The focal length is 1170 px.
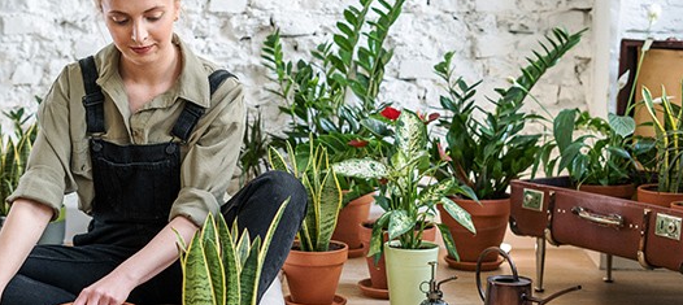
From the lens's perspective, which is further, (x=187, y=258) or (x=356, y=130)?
(x=356, y=130)

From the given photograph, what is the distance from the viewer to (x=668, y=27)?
4.42m

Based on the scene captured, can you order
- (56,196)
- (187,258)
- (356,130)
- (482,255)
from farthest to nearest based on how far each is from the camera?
1. (356,130)
2. (482,255)
3. (56,196)
4. (187,258)

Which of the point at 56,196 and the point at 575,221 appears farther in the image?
the point at 575,221

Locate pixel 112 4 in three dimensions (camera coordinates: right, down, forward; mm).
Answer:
(-539, -348, 2735)

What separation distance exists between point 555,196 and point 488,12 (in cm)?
135

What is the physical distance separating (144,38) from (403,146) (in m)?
1.11

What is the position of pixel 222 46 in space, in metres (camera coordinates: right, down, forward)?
(-0.51, -0.45, 4.96)

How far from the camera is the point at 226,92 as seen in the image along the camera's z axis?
9.90ft

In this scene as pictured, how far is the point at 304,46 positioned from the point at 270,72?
181 mm

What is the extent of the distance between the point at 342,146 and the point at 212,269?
6.40 feet

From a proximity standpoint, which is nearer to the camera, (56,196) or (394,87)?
(56,196)

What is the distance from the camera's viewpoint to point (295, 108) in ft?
15.6

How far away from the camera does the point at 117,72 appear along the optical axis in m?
3.00

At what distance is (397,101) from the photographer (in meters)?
5.02

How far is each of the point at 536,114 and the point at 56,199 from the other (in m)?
2.38

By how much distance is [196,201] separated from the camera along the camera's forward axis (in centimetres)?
279

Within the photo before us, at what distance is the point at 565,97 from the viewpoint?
4.99 m

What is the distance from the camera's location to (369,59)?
4787mm

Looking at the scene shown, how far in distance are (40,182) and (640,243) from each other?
179 cm

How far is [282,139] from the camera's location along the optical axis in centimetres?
480

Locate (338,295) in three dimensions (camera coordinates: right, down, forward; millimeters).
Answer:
(-11, 473, 3863)

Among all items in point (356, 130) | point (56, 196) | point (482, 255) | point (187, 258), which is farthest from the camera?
point (356, 130)
